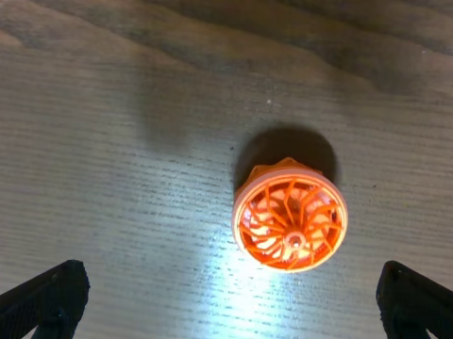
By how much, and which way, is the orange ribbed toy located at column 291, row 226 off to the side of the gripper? Right: 28 millimetres
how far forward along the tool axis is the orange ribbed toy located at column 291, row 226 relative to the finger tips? Approximately 37 millimetres
